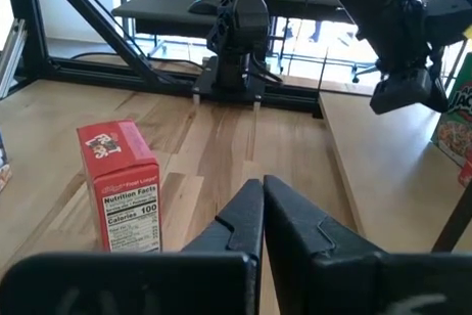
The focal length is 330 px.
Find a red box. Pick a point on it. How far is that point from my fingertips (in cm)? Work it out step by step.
Where the fingertips would meet: at (265, 187), depth: about 10.9 cm
Red box: at (121, 166), depth: about 21.3 cm
Forward = object depth - fingertip depth = 21.3 - 10.9 = 10.4 cm
Right of the fingertips: about -8.3 cm
Down from the fingertips: about 0.4 cm
Total distance = sqrt(forward^2 + right^2 + down^2) = sqrt(10.4^2 + (-8.3)^2 + 0.4^2) = 13.3 cm
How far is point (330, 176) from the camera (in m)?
0.428
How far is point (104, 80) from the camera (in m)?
0.611
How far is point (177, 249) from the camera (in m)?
0.307
